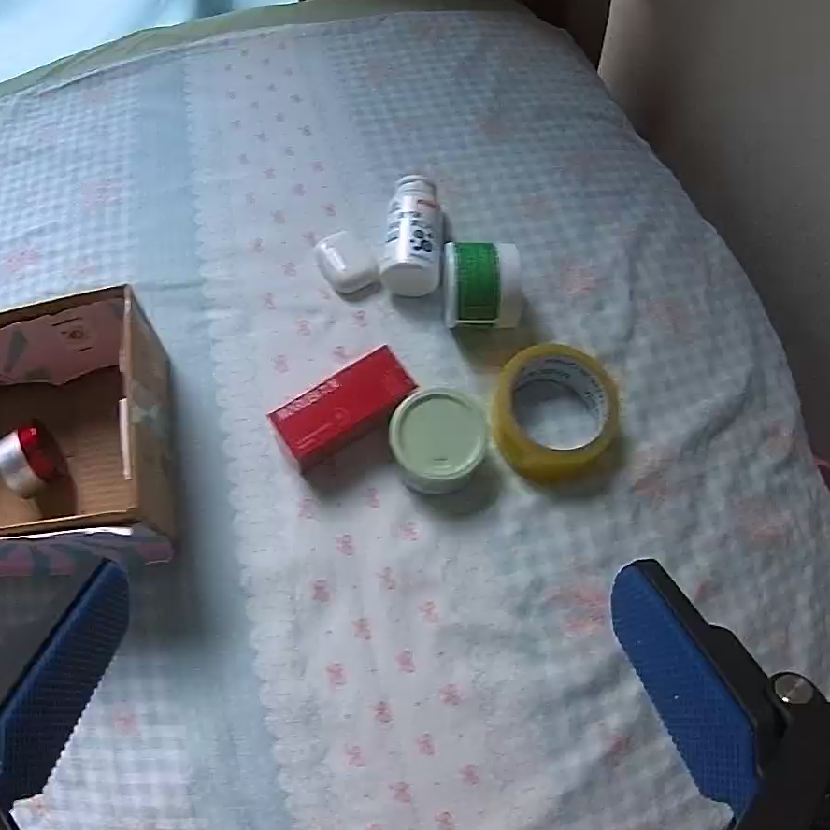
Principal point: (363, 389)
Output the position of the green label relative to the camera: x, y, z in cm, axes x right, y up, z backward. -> (8.6, 8.8, -41.1)
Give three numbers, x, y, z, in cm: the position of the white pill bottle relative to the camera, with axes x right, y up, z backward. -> (3.7, 13.3, -44.7)
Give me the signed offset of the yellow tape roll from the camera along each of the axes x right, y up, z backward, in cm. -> (14.8, -0.8, -42.9)
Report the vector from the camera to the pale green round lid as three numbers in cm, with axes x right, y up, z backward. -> (5.0, -2.4, -39.1)
